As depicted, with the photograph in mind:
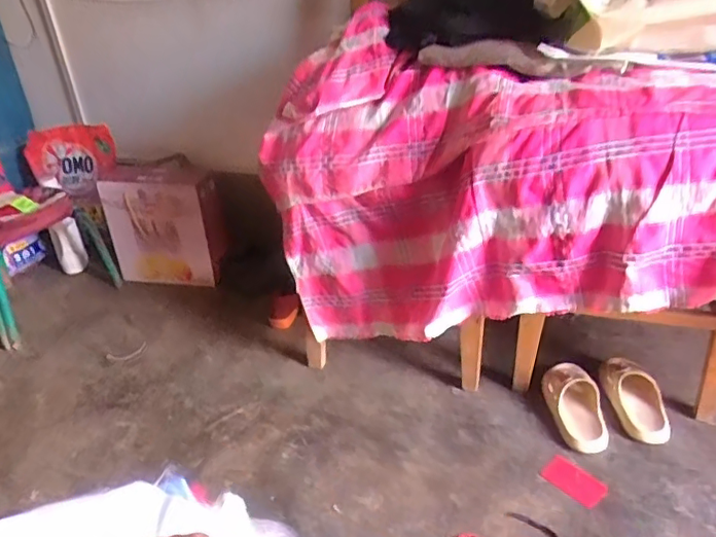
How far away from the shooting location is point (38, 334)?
145.7 cm

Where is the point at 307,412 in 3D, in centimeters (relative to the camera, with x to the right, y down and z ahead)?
(-10.4, 29.2, 119.3)

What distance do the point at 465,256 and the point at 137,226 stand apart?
3.150 feet

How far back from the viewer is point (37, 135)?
1.690 meters

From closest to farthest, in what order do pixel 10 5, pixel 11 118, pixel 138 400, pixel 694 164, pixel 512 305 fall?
pixel 694 164 < pixel 512 305 < pixel 138 400 < pixel 10 5 < pixel 11 118

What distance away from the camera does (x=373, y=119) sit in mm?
1023

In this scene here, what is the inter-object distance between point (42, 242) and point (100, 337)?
44.7 cm

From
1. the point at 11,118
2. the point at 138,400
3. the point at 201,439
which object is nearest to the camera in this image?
the point at 201,439

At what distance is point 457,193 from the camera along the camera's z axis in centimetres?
93.0

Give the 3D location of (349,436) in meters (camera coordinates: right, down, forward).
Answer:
(-0.017, 0.328, 1.141)

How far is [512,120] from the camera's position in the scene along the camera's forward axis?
2.976 ft

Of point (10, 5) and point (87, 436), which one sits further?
point (10, 5)

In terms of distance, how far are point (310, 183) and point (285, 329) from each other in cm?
46.3

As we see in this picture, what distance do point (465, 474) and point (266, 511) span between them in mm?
352

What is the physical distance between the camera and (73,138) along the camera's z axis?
1.707 meters

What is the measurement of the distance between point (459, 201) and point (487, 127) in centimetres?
12.2

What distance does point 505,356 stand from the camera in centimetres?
120.4

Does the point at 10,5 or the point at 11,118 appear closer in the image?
the point at 10,5

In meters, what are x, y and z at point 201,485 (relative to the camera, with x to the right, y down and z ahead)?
(-0.277, 0.382, 1.032)

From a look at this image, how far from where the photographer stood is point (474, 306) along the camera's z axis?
1.017 metres

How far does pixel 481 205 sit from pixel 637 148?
231 millimetres

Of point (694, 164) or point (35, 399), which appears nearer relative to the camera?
point (694, 164)

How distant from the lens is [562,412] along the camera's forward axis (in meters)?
1.099
